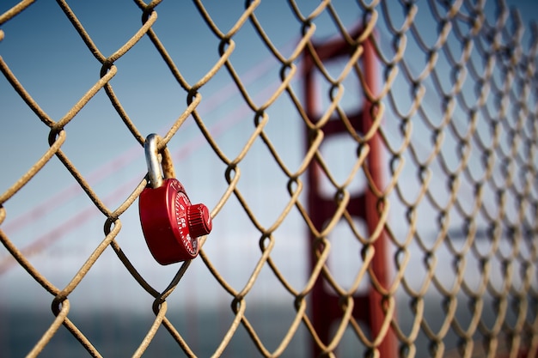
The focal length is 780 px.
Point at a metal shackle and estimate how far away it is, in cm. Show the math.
Pixel: (153, 160)
Endpoints: (150, 134), (155, 187)
Span in pixels = sqrt((155 - 150)**2 + (187 - 134)**2) = 53 px
Actual span ~ 3.1 cm
Distance from the camera = focal length * actual span / span in pixels = 780 * 3.1 / 53 = 45.6 cm
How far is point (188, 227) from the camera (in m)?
0.459
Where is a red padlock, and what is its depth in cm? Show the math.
Pixel: (169, 215)
Endpoints: (147, 137), (185, 259)
Span in pixels = sqrt((185 - 147)**2 + (259 - 137)**2) = 128 px
Actual span ~ 7.2 cm
Distance from the camera = focal length * actual span / span in pixels = 780 * 7.2 / 128 = 43.9 cm
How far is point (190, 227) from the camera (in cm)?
45.9
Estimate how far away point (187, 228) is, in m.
0.458
